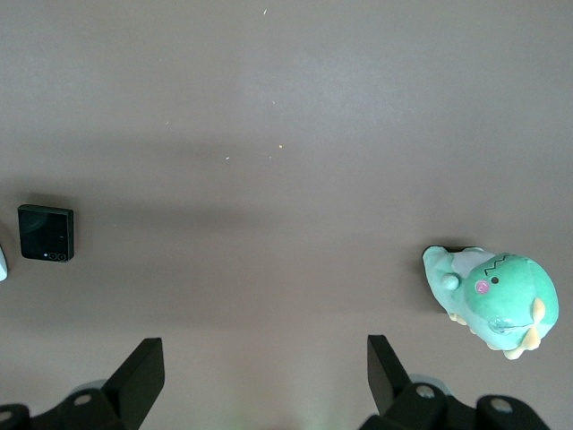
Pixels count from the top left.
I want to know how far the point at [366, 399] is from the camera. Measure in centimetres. 65.2 cm from the camera.
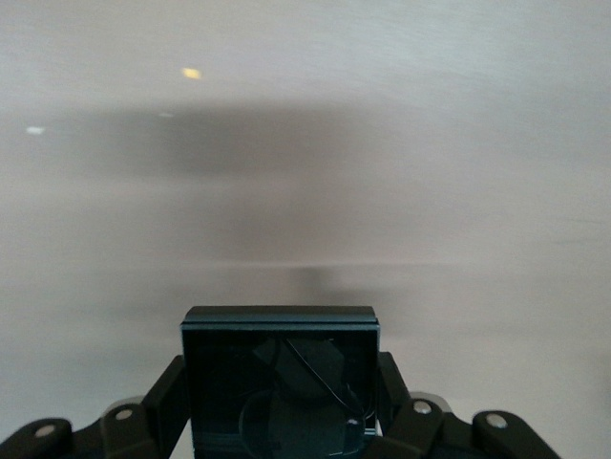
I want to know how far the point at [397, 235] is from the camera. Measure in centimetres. 18.2 cm from the camera.
